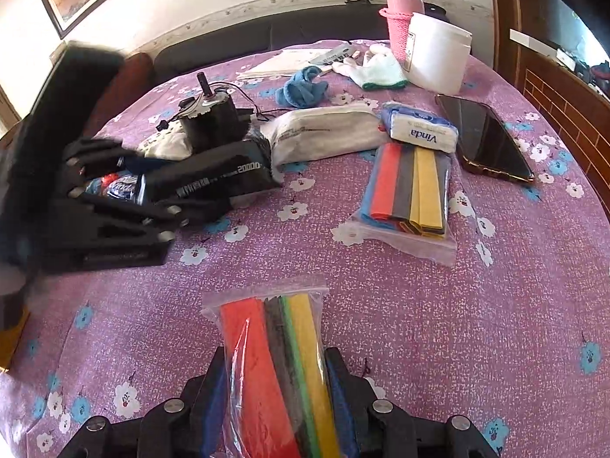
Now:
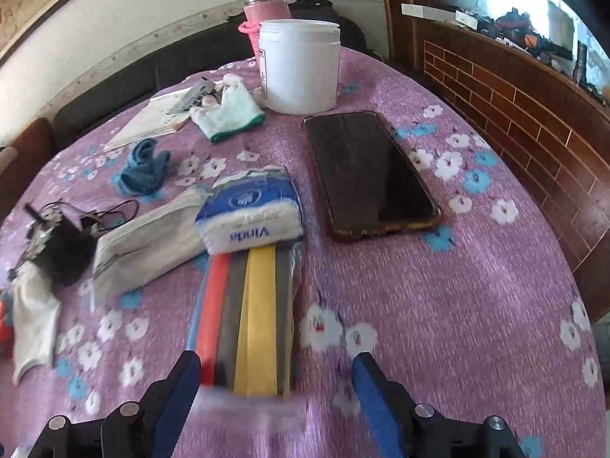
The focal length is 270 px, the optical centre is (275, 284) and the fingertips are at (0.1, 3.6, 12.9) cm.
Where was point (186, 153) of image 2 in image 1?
[339, 90]
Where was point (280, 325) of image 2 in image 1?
[441, 193]
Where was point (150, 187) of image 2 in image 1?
[308, 103]
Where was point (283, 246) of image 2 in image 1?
[440, 154]
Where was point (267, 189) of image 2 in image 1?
[432, 116]
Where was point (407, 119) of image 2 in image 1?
[513, 117]
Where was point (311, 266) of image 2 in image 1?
[455, 172]
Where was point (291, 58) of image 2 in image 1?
[435, 46]
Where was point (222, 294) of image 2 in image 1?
[397, 167]
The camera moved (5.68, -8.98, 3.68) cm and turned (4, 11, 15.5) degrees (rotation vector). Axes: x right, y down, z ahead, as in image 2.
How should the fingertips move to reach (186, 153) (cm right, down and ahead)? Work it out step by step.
In image 1: (339, 90)
Lens distortion: too large to triangulate
Estimated depth ≈ 26.0 cm
Right of the camera ≈ -9.8 cm
Down from the camera ≈ -14.3 cm
From the fingertips = (right, down, depth) − fingertips = (-9.8, -14.3, 26.0) − (0.1, 3.6, 12.9) = (-9.9, -17.9, 13.1) cm
Between the fingers? no
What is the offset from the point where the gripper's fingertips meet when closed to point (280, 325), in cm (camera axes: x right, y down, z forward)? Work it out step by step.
In image 1: (441, 193)
Lens distortion: too large to triangulate
Estimated depth ≈ 12.5 cm
Right of the camera = (x − centre x) × depth ÷ focal length = (280 − 275) × 12.5 ÷ 270 = 0.2 cm
Down from the camera = (y − centre y) × depth ÷ focal length = (325 − 284) × 12.5 ÷ 270 = 1.9 cm
From the fingertips = (right, down, depth) − fingertips = (0.2, 1.9, 12.5) − (0.1, 3.6, 12.9) = (0.1, -1.7, -0.4) cm
Between the fingers? maybe
